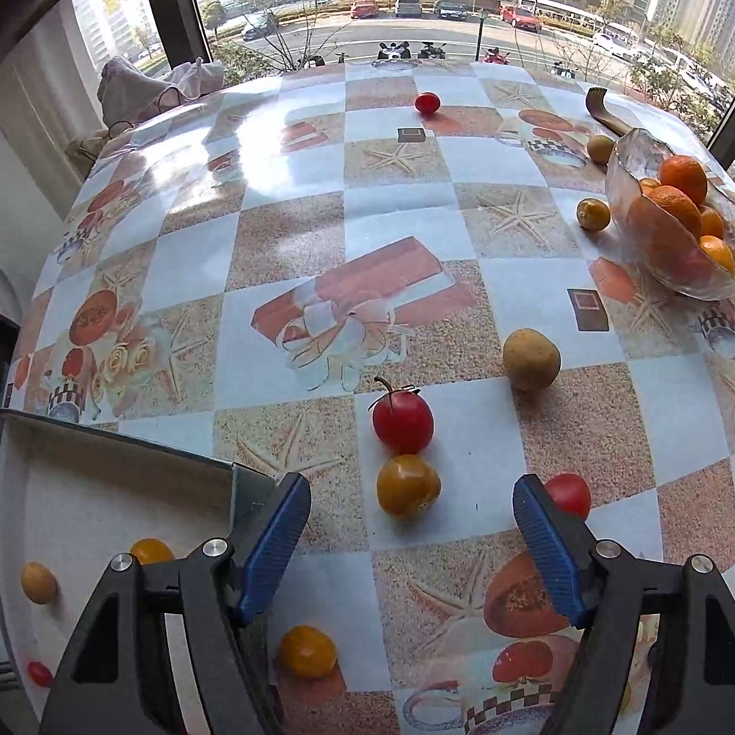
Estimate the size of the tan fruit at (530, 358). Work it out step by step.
Actual size ≈ 2.6 cm
Endpoints: (518, 329), (544, 388)
Apparent size = sqrt((544 - 518)^2 + (388 - 329)^2) = 64 px
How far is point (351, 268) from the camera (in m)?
0.16
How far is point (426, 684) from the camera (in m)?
0.10
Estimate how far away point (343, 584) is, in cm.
11.7
